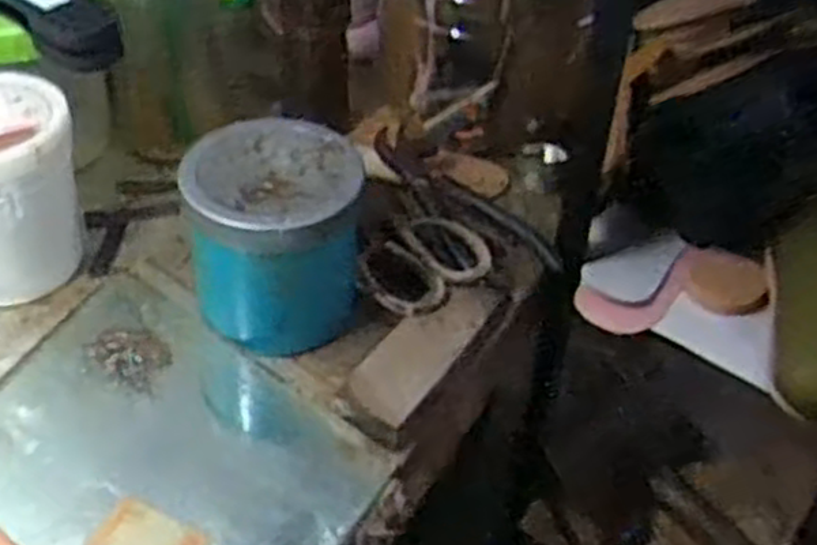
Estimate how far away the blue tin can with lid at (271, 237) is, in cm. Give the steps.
Edge pixels: (271, 117), (271, 358)
Physical size ≈ 17.0 cm
Size in the image = 358 − 117 = 241 px
Focal length ≈ 980 px
Distance = focal length × physical size ÷ size in the image = 980 × 17.0 ÷ 241 = 69.1 cm
